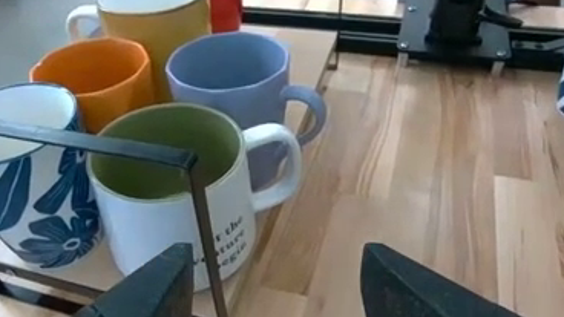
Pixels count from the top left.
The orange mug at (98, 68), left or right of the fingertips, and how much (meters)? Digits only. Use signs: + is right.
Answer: -0.123
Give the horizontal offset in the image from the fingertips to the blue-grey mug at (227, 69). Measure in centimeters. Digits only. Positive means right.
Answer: -2.1
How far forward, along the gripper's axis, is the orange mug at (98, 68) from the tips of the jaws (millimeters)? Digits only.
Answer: 305
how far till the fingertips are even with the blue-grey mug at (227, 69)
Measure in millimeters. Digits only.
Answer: 298
